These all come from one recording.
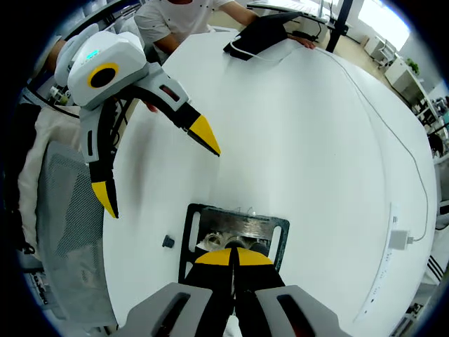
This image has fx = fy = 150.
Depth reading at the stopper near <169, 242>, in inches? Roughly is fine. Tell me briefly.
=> Around 7 inches.
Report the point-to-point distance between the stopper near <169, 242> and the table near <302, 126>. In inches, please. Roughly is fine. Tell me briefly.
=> That's roughly 10 inches.
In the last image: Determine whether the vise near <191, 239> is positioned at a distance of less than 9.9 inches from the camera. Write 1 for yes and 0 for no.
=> 1
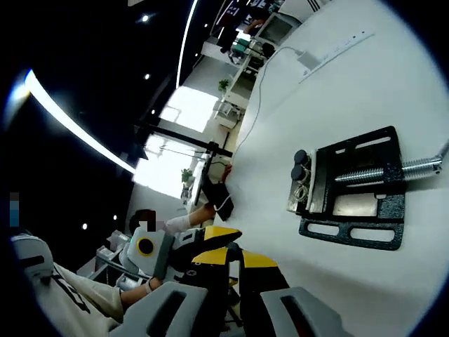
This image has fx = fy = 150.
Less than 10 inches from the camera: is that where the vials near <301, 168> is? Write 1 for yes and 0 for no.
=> 1
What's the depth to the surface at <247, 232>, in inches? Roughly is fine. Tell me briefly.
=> I'd say 14 inches.
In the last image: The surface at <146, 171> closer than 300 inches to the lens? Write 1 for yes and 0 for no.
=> 1
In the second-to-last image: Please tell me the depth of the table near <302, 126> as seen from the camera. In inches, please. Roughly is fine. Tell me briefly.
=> It's 8 inches away.
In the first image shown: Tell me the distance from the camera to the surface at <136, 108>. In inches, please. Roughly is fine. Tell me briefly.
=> The camera is 10 inches from the surface at <136, 108>.
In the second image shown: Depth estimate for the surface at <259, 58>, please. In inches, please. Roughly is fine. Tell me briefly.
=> 100 inches or so.
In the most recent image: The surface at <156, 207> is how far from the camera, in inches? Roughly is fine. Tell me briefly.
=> Roughly 139 inches from the viewpoint.
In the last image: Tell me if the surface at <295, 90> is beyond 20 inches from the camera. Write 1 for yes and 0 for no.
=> 0
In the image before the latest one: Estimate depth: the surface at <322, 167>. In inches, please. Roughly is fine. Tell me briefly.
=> The depth is 8 inches.
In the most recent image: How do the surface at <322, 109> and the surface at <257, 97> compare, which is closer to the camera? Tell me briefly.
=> The surface at <322, 109> is in front.
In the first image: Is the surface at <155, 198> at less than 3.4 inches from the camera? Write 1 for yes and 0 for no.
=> 0
